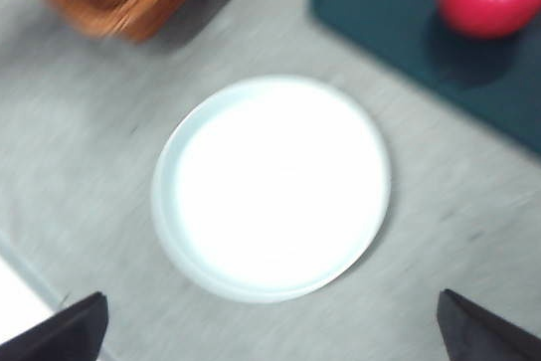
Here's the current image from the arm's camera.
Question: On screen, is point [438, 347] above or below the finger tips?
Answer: Below

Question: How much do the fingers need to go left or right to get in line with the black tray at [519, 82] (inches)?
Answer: 7.7 inches to the right

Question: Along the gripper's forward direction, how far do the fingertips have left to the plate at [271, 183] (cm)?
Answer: About 24.4 centimetres

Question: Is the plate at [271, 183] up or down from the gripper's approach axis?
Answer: Down

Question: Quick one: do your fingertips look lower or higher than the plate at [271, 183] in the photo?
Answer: Lower

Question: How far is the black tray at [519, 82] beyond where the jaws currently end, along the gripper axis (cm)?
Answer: About 26.1 centimetres

